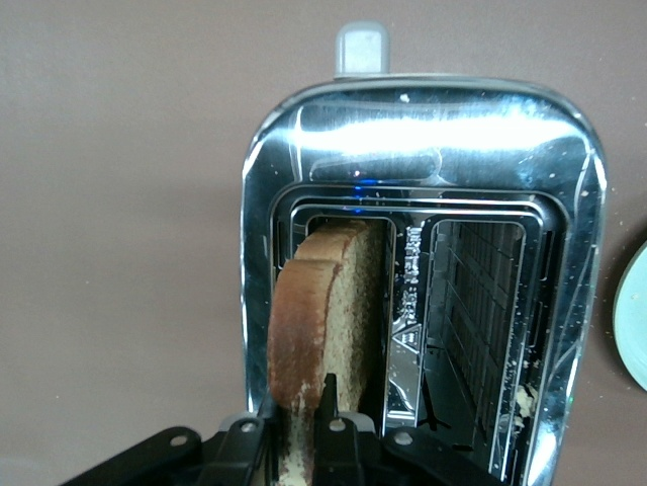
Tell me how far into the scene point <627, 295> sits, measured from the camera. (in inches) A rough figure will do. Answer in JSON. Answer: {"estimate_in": 13}
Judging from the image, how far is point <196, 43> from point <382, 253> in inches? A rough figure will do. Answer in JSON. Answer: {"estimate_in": 10}
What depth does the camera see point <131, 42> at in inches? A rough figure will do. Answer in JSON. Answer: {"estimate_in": 13}
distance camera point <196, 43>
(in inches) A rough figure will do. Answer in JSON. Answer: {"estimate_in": 13}
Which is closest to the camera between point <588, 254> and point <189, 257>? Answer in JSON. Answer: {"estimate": "point <588, 254>"}
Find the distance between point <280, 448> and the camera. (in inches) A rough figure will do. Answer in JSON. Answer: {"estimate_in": 5}
